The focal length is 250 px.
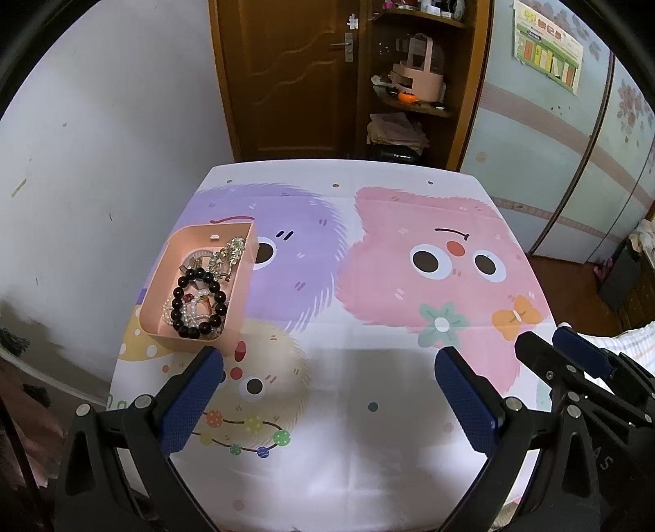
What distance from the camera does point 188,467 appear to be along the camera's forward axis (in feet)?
0.600

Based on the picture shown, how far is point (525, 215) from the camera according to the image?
102.2cm

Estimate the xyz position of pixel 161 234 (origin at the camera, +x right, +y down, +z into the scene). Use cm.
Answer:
(-74.3, -19.9, 95.5)

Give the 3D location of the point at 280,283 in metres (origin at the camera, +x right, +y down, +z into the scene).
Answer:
(-0.060, 0.007, 0.329)

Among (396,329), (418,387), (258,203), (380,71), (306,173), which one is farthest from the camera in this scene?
(380,71)

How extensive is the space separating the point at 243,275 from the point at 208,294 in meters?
0.059

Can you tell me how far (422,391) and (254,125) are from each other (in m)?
1.721

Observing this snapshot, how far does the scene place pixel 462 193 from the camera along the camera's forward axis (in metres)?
0.474

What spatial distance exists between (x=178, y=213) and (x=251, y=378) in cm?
112.4

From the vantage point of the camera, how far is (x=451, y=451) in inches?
7.78

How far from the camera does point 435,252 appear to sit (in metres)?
0.365

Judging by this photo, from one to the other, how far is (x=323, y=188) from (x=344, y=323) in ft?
0.921

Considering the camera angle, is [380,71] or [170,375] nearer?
[170,375]

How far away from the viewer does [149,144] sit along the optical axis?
2.424 ft

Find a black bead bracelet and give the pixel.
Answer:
(196,303)

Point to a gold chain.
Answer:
(229, 250)

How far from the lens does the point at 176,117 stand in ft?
2.805

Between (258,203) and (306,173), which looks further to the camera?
(306,173)

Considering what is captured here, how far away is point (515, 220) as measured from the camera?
106.1 centimetres

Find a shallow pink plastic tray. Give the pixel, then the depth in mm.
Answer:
[241, 287], 290 mm
